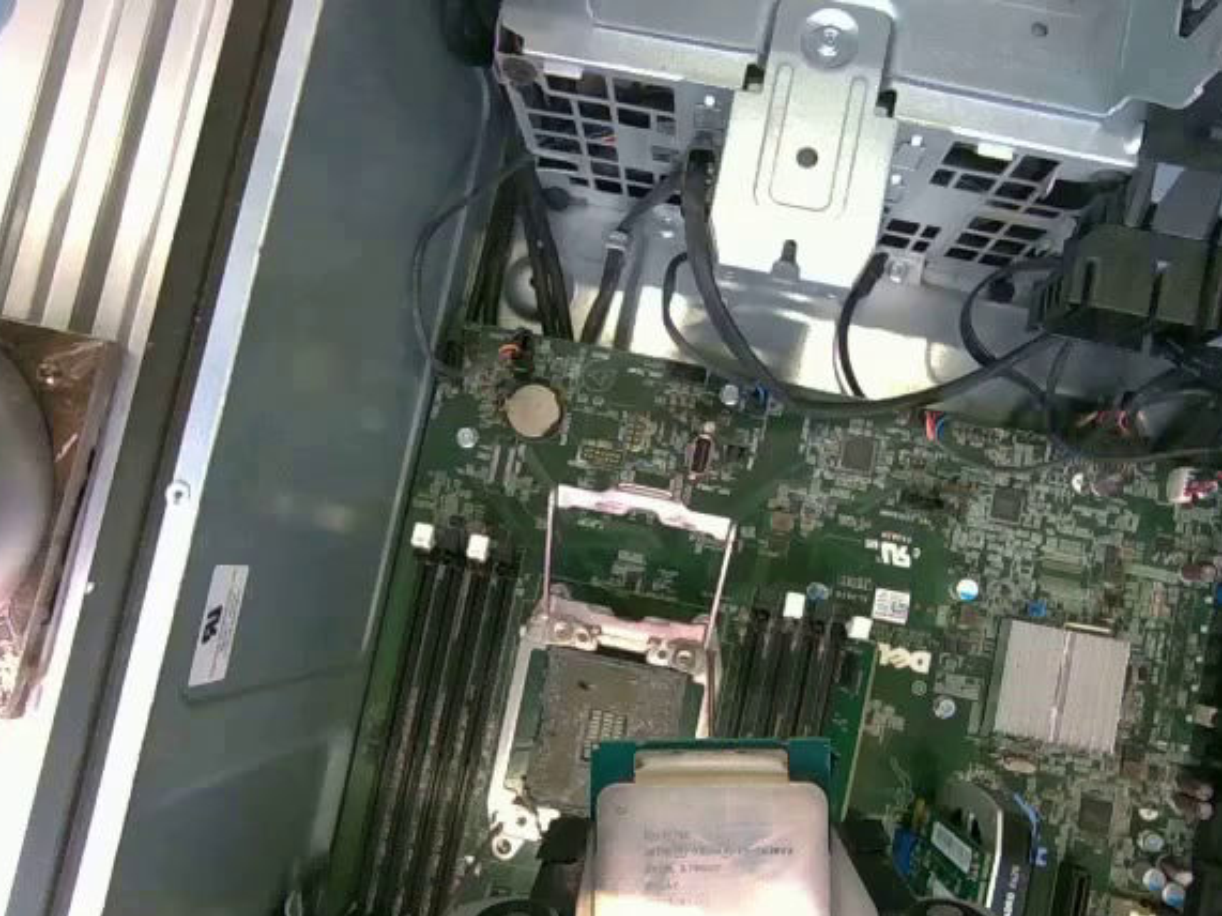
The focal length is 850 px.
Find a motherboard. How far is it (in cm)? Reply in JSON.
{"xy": [649, 555], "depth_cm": 31.8}
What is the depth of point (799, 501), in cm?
31.8
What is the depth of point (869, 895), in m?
0.123
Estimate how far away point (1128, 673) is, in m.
0.311
